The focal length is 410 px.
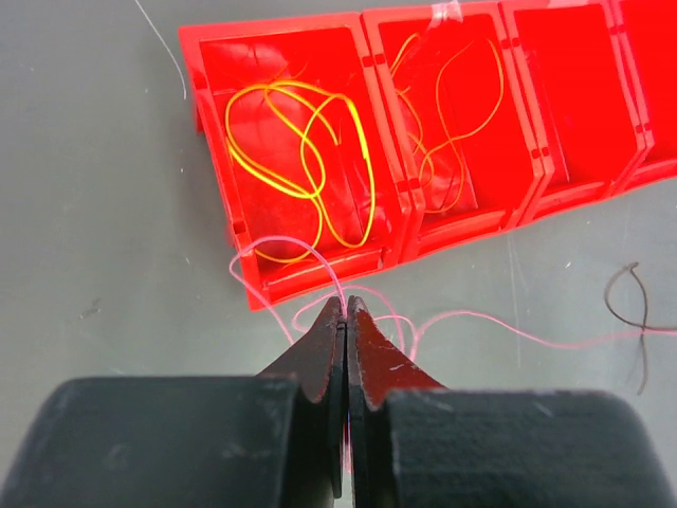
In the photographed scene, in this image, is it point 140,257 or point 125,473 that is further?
point 140,257

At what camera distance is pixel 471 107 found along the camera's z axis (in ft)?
1.191

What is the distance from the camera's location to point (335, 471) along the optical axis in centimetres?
7.2

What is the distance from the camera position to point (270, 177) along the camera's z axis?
0.334 meters

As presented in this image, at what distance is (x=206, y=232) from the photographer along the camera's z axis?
1.040 feet

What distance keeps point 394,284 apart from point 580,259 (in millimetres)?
219

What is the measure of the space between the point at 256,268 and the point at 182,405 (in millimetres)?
235

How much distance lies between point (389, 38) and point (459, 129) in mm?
119

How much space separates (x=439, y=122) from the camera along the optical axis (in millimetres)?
386

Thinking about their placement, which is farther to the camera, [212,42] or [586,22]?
[586,22]

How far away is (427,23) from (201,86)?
0.173m

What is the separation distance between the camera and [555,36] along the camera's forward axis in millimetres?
391

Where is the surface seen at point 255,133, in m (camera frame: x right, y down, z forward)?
(-0.071, -0.097, 0.332)

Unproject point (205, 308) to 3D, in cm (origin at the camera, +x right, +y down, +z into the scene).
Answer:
(-10.5, 4.1, 31.4)

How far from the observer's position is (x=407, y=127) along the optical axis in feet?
1.233

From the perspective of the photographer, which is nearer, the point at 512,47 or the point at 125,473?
the point at 125,473

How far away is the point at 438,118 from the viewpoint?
1.266ft

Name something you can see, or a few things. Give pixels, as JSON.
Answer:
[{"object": "pink cable", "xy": [501, 323]}]
